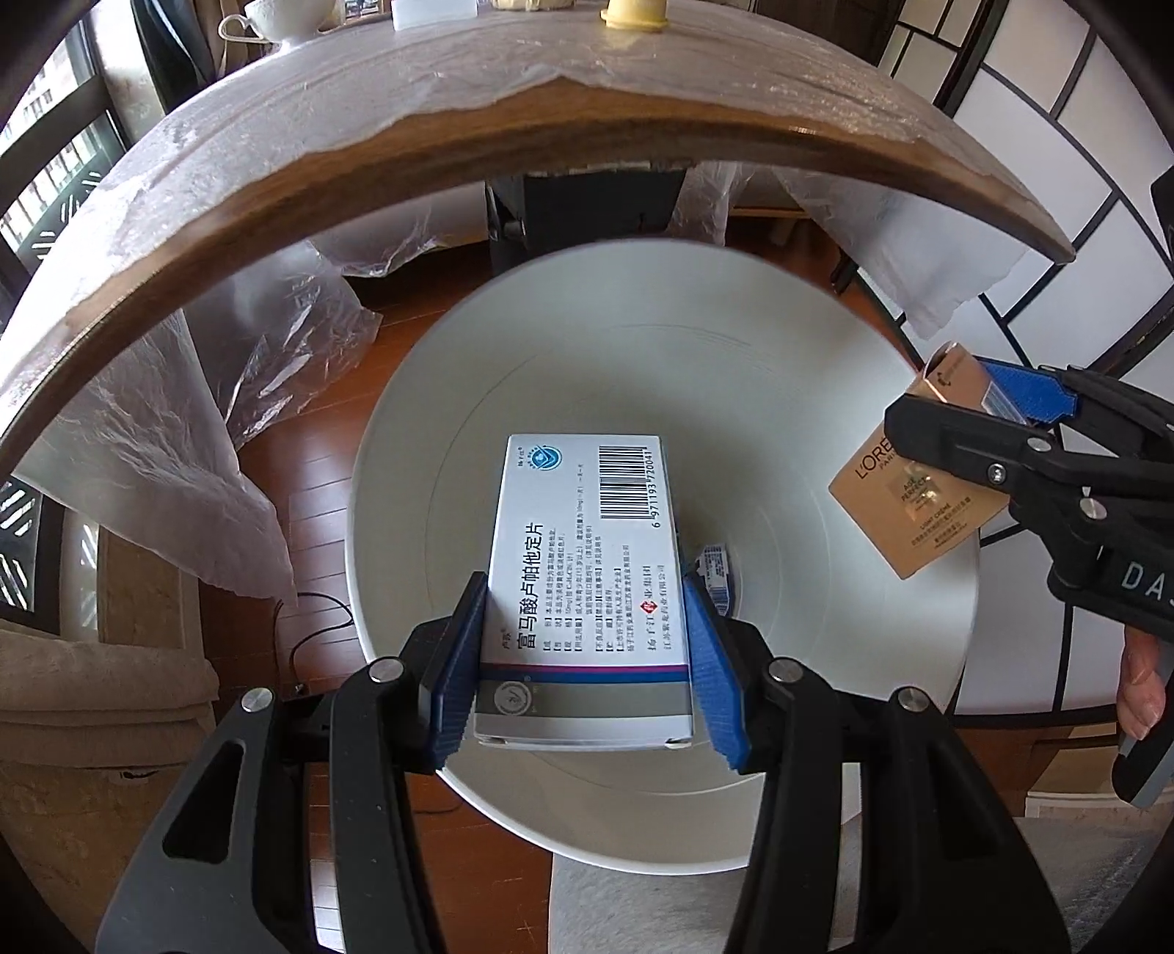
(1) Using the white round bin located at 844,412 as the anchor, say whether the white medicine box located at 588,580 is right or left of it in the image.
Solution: Left
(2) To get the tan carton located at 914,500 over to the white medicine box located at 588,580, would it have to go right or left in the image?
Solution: Left
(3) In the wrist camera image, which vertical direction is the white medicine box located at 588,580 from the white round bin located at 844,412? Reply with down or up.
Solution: Down
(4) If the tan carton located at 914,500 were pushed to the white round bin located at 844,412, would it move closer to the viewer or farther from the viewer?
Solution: Farther
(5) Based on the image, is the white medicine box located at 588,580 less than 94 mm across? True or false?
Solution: True
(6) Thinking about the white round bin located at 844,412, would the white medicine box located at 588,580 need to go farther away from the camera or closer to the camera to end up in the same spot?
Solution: Farther
